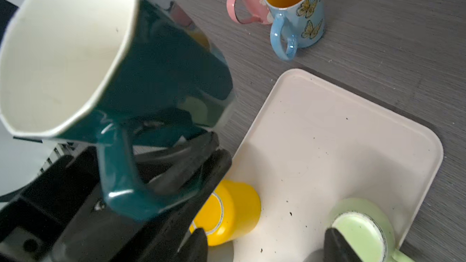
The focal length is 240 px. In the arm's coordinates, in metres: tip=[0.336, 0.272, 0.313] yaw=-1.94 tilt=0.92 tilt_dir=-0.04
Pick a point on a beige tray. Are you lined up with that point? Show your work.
Beige tray: pixel (327, 148)
Where the gripper would land, going straight down: (339, 216)
Error right in the image ≈ -0.007 m
Error up in the image ≈ 0.094 m
Image right, in the arm's axes = (cos(yaw), sin(yaw)) = (cos(-1.94), sin(-1.94)) = (-0.361, -0.933)
Image up, in the arm's axes = (-sin(yaw), cos(yaw)) = (0.933, -0.361)
Move = error right · image right + error up · image up = -0.007 · (-0.361, -0.933) + 0.094 · (0.933, -0.361) = (0.090, -0.027) m
Target = tip + move = (0.336, 0.272) + (0.090, -0.027) = (0.426, 0.245) m
Length of the move = √(0.090² + (-0.027)²) = 0.094 m
Lined up (within 0.02 m)? 0.094 ≥ 0.02, so no
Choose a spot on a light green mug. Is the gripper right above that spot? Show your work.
Light green mug: pixel (357, 218)
Where the gripper would land, going straight down: (339, 216)
Error right in the image ≈ 0.030 m
Error up in the image ≈ 0.001 m
Image right, in the arm's axes = (cos(yaw), sin(yaw)) = (cos(-1.94), sin(-1.94)) = (-0.361, -0.933)
Image up, in the arm's axes = (-sin(yaw), cos(yaw)) = (0.933, -0.361)
Move = error right · image right + error up · image up = 0.030 · (-0.361, -0.933) + 0.001 · (0.933, -0.361) = (-0.010, -0.028) m
Target = tip + move = (0.336, 0.272) + (-0.010, -0.028) = (0.326, 0.244) m
Length of the move = √((-0.010)² + (-0.028)²) = 0.030 m
Lined up (within 0.02 m)? 0.030 ≥ 0.02, so no
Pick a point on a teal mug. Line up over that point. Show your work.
Teal mug: pixel (113, 76)
Where the gripper would land, going straight down: (339, 216)
Error right in the image ≈ -0.036 m
Error up in the image ≈ 0.051 m
Image right, in the arm's axes = (cos(yaw), sin(yaw)) = (cos(-1.94), sin(-1.94)) = (-0.361, -0.933)
Image up, in the arm's axes = (-sin(yaw), cos(yaw)) = (0.933, -0.361)
Move = error right · image right + error up · image up = -0.036 · (-0.361, -0.933) + 0.051 · (0.933, -0.361) = (0.061, 0.015) m
Target = tip + move = (0.336, 0.272) + (0.061, 0.015) = (0.397, 0.287) m
Length of the move = √(0.061² + 0.015²) = 0.063 m
Lined up to begin with (within 0.02 m)? 0.063 ≥ 0.02, so no
